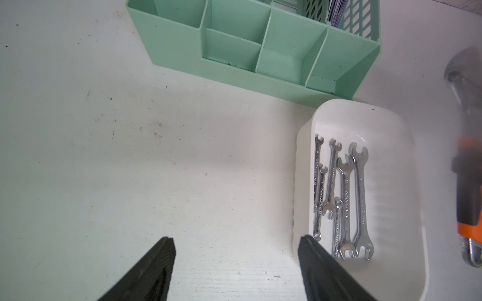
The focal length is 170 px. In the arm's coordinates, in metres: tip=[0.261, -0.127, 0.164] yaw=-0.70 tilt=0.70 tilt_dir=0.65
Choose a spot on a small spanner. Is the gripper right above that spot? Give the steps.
Small spanner: pixel (328, 205)
Spot straight below the gripper: (219, 209)
Offset right in the image ≈ 0.174 m
Offset up in the image ≈ 0.003 m
Image right, in the arm's axes = (cos(yaw), sin(yaw)) = (cos(-0.70), sin(-0.70)) = (0.765, -0.644)
Image up, in the arm's axes = (-sin(yaw), cos(yaw)) = (0.644, 0.765)
Move = offset right × image right + offset up × image up = 0.174 × (0.765, -0.644) + 0.003 × (0.644, 0.765) = (0.135, -0.110) m
Target = tip + move = (0.261, -0.127) + (0.135, -0.110) = (0.396, -0.237) m
Distance to move = √(0.135² + (-0.110)²) = 0.174 m
Lined up (within 0.02 m)? 0.174 ≥ 0.02, so no
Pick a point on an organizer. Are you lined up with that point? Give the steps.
Organizer: pixel (246, 44)
Spot straight below the gripper: (219, 209)
Offset right in the image ≈ 0.030 m
Offset up in the image ≈ 0.215 m
Image right, in the arm's axes = (cos(yaw), sin(yaw)) = (cos(-0.70), sin(-0.70)) = (0.765, -0.644)
Image up, in the arm's axes = (-sin(yaw), cos(yaw)) = (0.644, 0.765)
Move = offset right × image right + offset up × image up = 0.030 × (0.765, -0.644) + 0.215 × (0.644, 0.765) = (0.161, 0.145) m
Target = tip + move = (0.261, -0.127) + (0.161, 0.145) = (0.422, 0.018) m
Distance to move = √(0.161² + 0.145²) = 0.217 m
Lined up (within 0.02 m)? 0.217 ≥ 0.02, so no
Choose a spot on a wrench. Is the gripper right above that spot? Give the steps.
Wrench: pixel (360, 158)
Spot straight below the gripper: (219, 209)
Offset right in the image ≈ 0.244 m
Offset up in the image ≈ 0.075 m
Image right, in the arm's axes = (cos(yaw), sin(yaw)) = (cos(-0.70), sin(-0.70)) = (0.765, -0.644)
Image up, in the arm's axes = (-sin(yaw), cos(yaw)) = (0.644, 0.765)
Move = offset right × image right + offset up × image up = 0.244 × (0.765, -0.644) + 0.075 × (0.644, 0.765) = (0.235, -0.100) m
Target = tip + move = (0.261, -0.127) + (0.235, -0.100) = (0.496, -0.227) m
Distance to move = √(0.235² + (-0.100)²) = 0.255 m
Lined up (within 0.02 m)? 0.255 ≥ 0.02, so no
